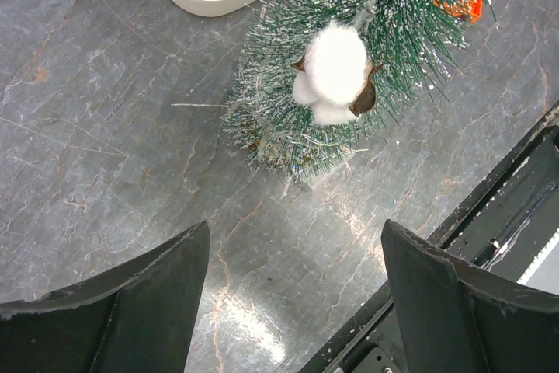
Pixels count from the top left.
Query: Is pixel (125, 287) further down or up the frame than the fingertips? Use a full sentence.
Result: In the frame, pixel (125, 287) appears further down.
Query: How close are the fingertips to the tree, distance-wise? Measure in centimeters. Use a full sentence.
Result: Distance from the claw tips to the tree is estimated at 11.5 centimeters.
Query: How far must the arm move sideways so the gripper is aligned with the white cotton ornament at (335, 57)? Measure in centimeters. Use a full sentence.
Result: The arm's lateral step to align the jaws with the white cotton ornament at (335, 57) is 1.7 centimeters to the right.
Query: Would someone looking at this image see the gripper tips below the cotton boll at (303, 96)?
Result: Yes.
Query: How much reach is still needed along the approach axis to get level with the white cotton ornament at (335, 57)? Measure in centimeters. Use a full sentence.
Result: For the fingertips to be even with the white cotton ornament at (335, 57), the arm must advance 5.2 centimeters.
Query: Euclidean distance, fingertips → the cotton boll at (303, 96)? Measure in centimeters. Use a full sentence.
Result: From the end effector fingertips to the cotton boll at (303, 96) it is 6.7 centimeters.
